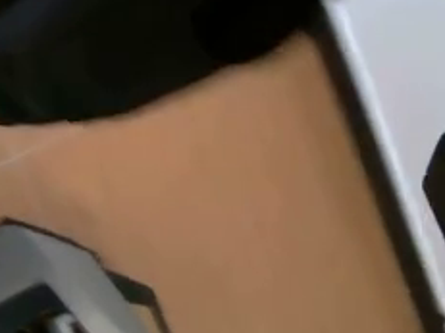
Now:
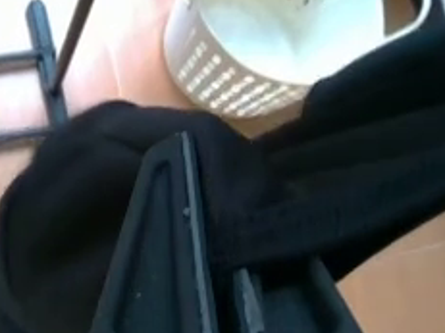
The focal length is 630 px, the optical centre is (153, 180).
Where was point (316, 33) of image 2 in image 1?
out of view
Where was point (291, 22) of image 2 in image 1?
out of view
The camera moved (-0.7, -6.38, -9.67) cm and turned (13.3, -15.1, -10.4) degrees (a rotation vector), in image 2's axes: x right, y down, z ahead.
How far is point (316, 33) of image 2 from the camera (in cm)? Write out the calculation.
Match in image 1: out of view, so can't triangulate
Depth by eye ≈ 126.7 cm
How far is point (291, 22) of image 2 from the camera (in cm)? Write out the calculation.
Match in image 1: out of view, so can't triangulate
Depth by eye ≈ 130.4 cm
